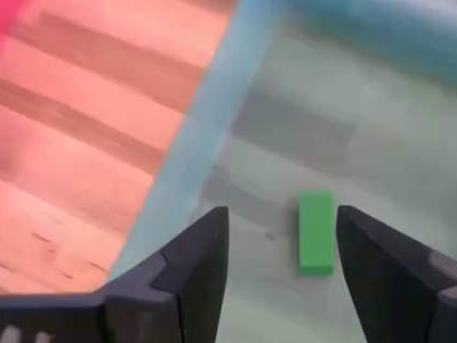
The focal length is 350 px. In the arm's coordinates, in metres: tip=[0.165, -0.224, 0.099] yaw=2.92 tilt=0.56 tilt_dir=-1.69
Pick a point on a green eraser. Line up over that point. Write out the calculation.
Green eraser: pixel (314, 231)
Where the gripper would land: (283, 227)
Offset right in the image ≈ 0.018 m
Offset up in the image ≈ -0.002 m
Image right, in the arm's axes = (cos(yaw), sin(yaw)) = (cos(2.92), sin(2.92)) = (-0.976, 0.220)
Image up, in the arm's axes = (-sin(yaw), cos(yaw)) = (-0.220, -0.976)
Move = offset right × image right + offset up × image up = 0.018 × (-0.976, 0.220) + (-0.002) × (-0.220, -0.976) = (-0.017, 0.006) m
New position = tip + move = (0.165, -0.224) + (-0.017, 0.006) = (0.148, -0.218) m
Length of the move = √((-0.017)² + 0.006²) = 0.018 m
Lined up to begin with (within 0.02 m)? 0.018 < 0.02, so yes
